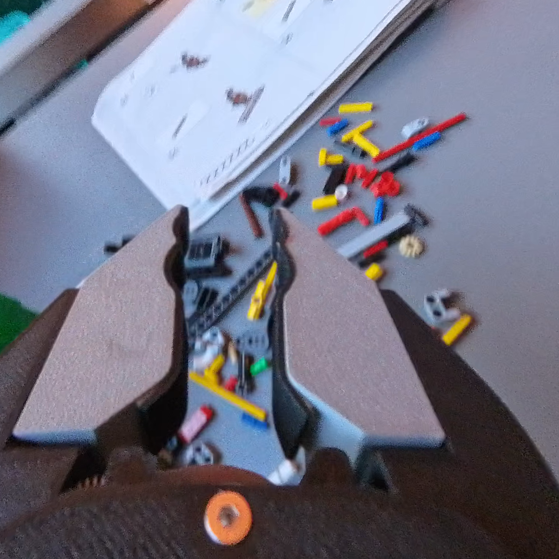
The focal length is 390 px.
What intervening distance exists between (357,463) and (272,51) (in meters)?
0.324

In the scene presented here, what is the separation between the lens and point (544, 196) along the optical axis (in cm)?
23.8

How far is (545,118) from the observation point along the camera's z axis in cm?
25.2

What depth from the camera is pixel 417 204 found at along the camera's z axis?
9.99 inches

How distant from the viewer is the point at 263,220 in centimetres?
27.6

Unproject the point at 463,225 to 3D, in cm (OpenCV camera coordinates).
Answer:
(10.6, -3.4, 24.4)

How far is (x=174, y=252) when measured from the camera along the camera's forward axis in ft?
0.340

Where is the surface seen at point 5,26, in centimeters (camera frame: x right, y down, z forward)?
(-105.4, -96.7, 128.6)

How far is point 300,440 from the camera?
0.080 meters

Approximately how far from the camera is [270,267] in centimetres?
25.8

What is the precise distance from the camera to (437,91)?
0.903ft

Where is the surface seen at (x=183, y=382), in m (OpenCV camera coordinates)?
(-0.020, 0.020, 0.076)

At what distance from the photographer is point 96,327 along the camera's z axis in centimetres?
8.0

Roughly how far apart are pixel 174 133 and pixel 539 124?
0.851 ft

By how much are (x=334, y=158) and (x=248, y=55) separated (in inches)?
5.21

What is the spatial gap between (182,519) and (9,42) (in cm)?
63.5
